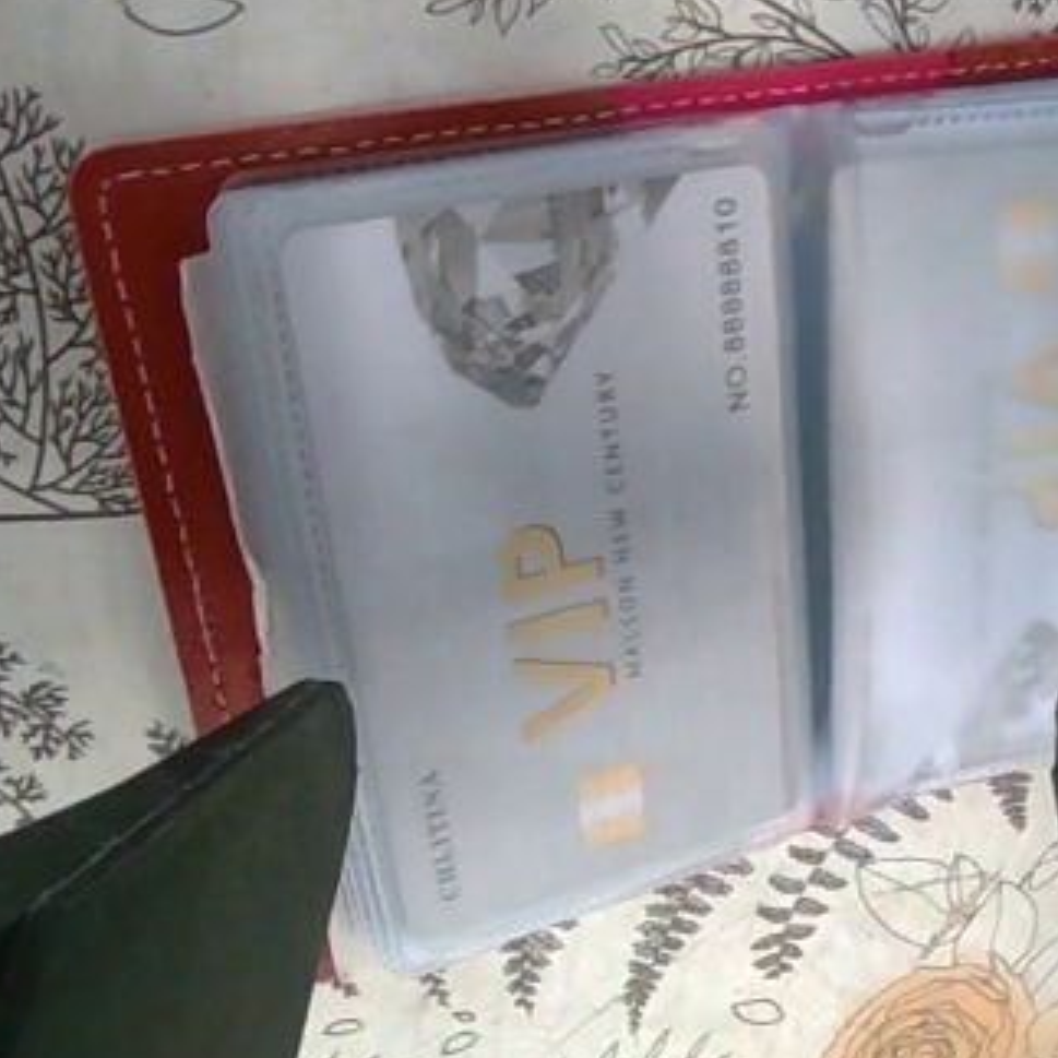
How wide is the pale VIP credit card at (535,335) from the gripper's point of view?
About 5.5 centimetres, judging by the image.

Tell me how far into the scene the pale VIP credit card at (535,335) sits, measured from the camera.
About 15.0 centimetres from the camera.

